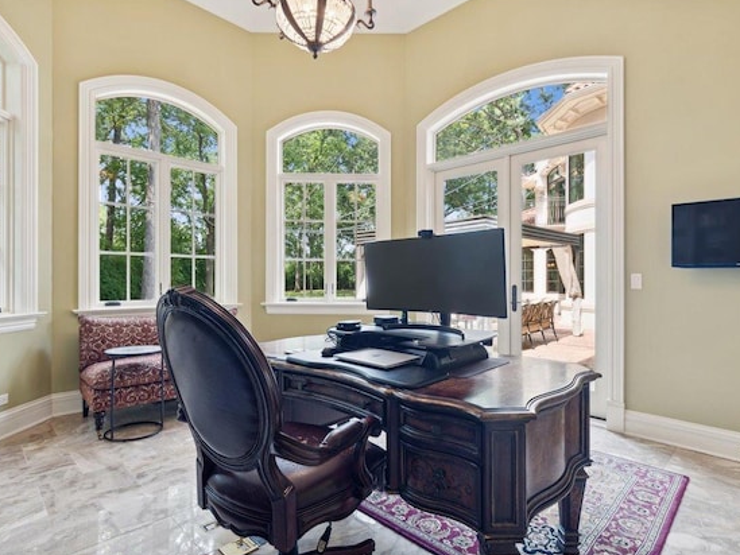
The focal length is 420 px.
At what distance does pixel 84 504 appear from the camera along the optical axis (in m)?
2.25

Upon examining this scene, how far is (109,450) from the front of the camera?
295 cm

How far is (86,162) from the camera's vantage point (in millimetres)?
3816

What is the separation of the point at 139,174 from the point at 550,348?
429 cm

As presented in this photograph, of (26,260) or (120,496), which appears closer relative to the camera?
(120,496)

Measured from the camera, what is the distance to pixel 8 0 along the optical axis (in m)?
3.28

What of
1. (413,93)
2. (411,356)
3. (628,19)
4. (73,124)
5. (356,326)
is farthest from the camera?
(413,93)

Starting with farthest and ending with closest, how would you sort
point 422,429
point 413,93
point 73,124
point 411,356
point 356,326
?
point 413,93, point 73,124, point 356,326, point 411,356, point 422,429

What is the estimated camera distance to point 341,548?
168 centimetres

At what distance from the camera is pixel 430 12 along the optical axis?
4326mm

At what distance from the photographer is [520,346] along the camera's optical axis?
3852 mm

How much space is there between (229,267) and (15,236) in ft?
5.87

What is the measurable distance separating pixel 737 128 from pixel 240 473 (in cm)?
346

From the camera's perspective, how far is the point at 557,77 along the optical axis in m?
3.49

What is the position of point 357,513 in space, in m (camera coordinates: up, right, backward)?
(-1.20, -0.06, -2.12)

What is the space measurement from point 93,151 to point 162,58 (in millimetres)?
1164

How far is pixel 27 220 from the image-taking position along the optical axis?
344 centimetres

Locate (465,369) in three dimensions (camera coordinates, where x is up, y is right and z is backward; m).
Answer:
(-0.36, 0.38, -1.60)

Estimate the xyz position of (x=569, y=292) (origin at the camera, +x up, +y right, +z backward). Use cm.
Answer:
(-14, 174, -354)

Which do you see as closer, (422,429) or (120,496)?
(422,429)

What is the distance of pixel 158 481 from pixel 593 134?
3920 millimetres

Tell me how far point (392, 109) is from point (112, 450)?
4049 mm

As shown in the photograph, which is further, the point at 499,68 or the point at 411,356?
the point at 499,68
